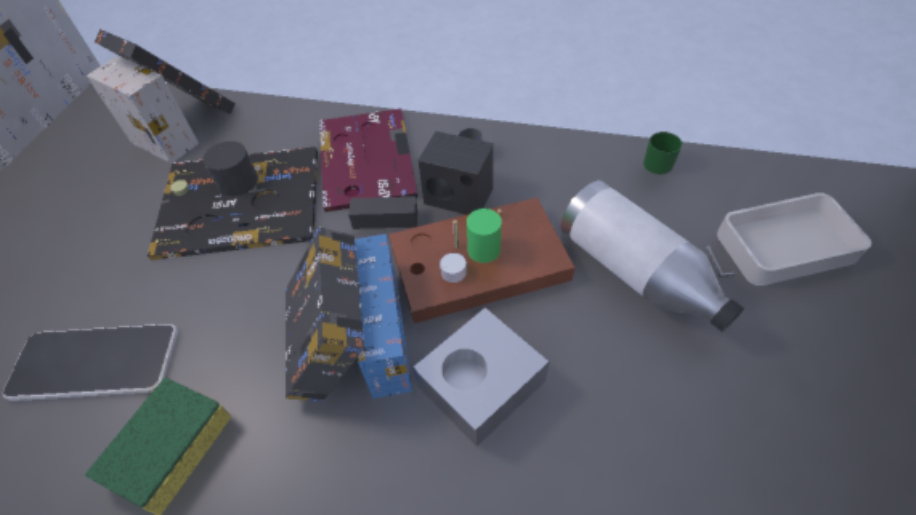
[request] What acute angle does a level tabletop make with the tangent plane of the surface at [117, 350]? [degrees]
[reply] 0
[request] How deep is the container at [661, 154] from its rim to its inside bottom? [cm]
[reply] 3.1
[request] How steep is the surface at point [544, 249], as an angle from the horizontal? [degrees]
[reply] 0
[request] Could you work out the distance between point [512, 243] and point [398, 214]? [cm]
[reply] 13.6
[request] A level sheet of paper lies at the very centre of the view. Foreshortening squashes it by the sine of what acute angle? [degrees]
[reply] 51
